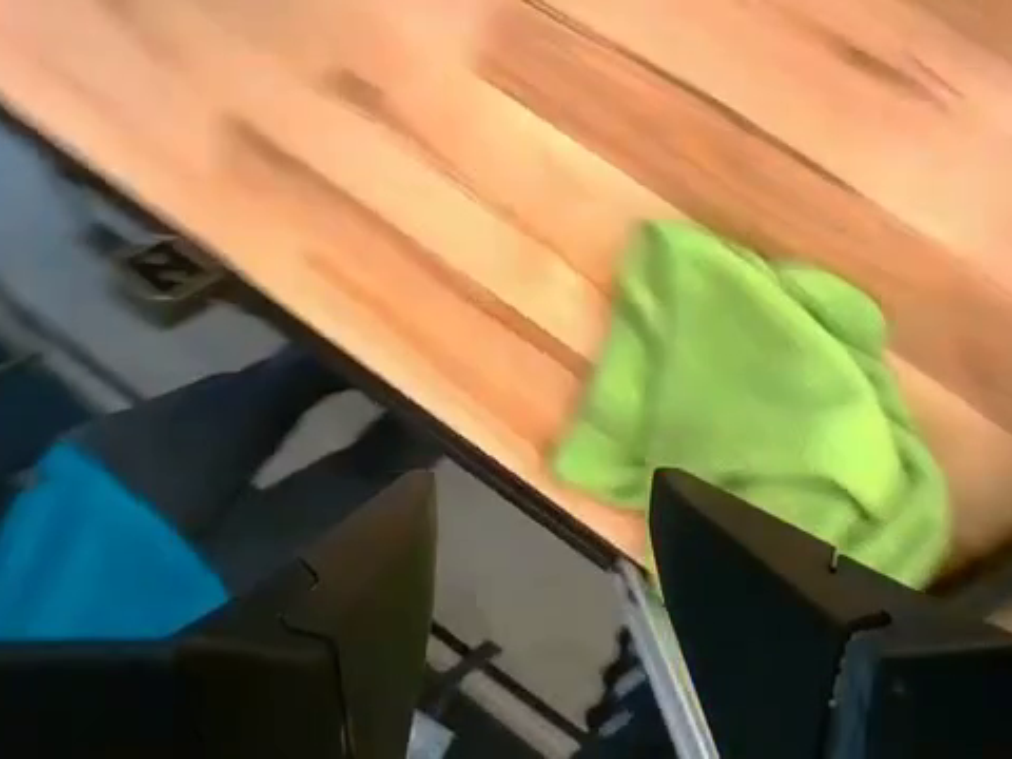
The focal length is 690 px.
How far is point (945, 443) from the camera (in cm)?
28.7
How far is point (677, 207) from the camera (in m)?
0.289
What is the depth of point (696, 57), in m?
0.259
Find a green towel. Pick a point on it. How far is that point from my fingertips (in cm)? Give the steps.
Where the fingertips would meet: pixel (555, 495), depth: about 10.9 cm
Green towel: pixel (741, 393), depth: about 28.0 cm
Ahead = object depth - fingertip depth = 28.0 - 10.9 = 17.1 cm
Right of the fingertips: about 9.3 cm
Down from the fingertips: about -1.3 cm
Straight-line distance = sqrt(ahead^2 + right^2 + down^2) = sqrt(17.1^2 + 9.3^2 + (-1.3)^2) = 19.5 cm
